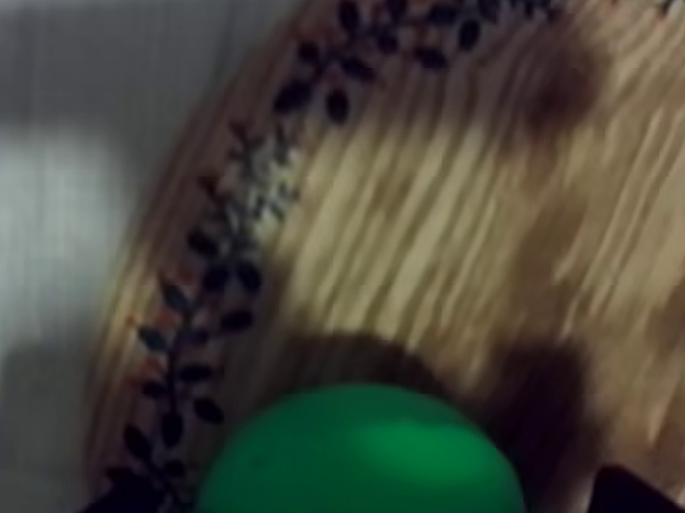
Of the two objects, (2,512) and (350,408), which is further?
(2,512)

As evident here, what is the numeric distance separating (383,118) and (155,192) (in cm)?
5.7

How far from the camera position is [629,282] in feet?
0.508

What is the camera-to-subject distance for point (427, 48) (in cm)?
14.6

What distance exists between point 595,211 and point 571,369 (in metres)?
0.040

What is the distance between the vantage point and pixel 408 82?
0.485 feet

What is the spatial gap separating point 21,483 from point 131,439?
46mm

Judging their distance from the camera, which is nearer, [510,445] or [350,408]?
[350,408]

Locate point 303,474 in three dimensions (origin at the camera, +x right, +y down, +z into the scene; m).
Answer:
(-0.008, 0.043, 0.126)

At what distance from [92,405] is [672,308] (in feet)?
0.504

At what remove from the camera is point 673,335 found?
15.7cm

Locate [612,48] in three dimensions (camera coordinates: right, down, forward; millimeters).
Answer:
(66, -52, 146)

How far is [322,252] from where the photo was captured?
0.154 m

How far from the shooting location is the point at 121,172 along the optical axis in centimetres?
15.5

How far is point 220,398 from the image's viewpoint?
0.158 metres

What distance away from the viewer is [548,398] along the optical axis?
0.159 metres

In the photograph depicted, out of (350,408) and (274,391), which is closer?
(350,408)

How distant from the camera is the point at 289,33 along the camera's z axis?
146mm

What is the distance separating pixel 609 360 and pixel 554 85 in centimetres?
7.1

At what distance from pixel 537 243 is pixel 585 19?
0.186 feet

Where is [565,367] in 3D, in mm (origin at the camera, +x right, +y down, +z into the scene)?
(56, 28, 158)
